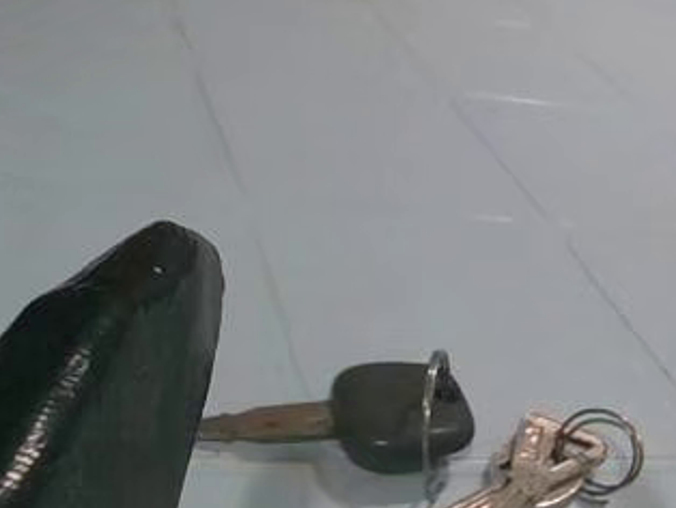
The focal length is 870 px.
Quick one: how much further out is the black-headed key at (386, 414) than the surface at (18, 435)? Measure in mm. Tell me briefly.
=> Approximately 147 mm.
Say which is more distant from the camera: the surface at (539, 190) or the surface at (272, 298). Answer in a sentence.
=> The surface at (539, 190) is further.
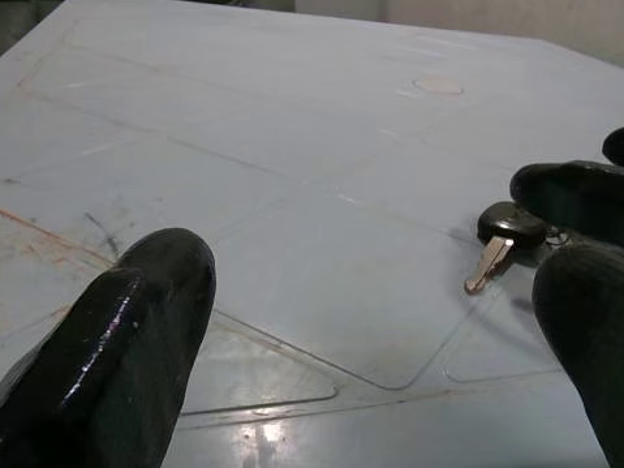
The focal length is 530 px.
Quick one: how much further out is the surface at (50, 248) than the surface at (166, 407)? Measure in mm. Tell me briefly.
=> Approximately 140 mm.
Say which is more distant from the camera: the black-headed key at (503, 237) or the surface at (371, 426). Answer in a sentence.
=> The black-headed key at (503, 237) is further.
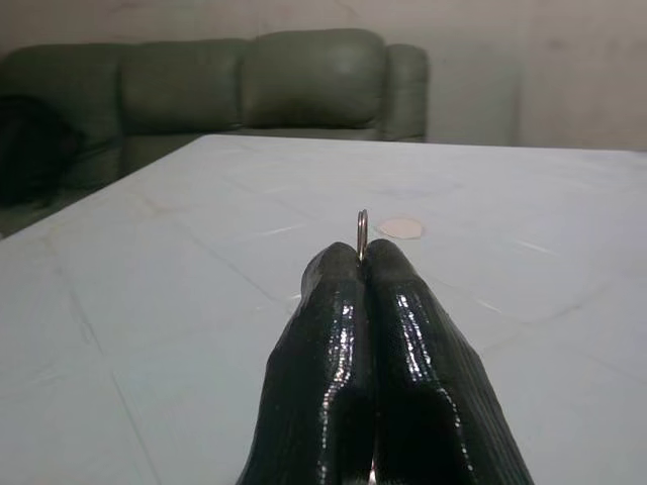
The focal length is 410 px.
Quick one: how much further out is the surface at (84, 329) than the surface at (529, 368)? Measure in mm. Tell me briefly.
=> Approximately 40 mm.
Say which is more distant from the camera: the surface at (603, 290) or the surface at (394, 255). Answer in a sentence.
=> The surface at (603, 290) is further.
